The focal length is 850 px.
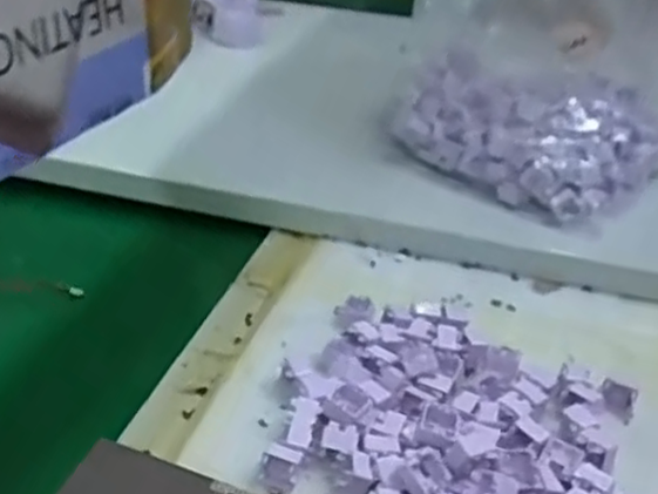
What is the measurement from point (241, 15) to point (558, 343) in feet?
2.037

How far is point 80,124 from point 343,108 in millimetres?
718

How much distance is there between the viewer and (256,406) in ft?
1.668

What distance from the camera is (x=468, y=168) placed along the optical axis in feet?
2.407

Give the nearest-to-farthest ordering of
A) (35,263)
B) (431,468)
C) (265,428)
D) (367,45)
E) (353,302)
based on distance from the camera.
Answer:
(431,468) → (265,428) → (353,302) → (35,263) → (367,45)

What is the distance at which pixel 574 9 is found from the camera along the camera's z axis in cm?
79.9

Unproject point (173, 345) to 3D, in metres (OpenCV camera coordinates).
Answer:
(-0.141, 0.089, 0.758)

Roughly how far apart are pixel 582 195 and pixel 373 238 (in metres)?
0.167

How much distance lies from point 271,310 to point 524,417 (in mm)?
183

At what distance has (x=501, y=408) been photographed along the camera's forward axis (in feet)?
1.648

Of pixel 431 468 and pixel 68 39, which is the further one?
pixel 431 468

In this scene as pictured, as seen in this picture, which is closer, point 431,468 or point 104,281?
point 431,468

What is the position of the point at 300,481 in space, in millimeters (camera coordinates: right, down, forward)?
(-15, 127, 457)

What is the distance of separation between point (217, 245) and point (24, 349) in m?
0.200

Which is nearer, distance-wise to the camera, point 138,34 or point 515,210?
point 138,34

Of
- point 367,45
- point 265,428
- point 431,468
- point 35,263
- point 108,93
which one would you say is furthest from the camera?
point 367,45

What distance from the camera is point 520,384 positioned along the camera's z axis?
524 millimetres

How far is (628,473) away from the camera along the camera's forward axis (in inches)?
18.73

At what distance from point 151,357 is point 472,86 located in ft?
1.222

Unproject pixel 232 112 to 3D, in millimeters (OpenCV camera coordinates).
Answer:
(-118, -165, 1041)

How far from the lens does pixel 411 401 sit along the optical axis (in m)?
0.510

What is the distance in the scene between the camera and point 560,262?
65.8 centimetres

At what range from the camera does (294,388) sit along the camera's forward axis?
1.664 ft
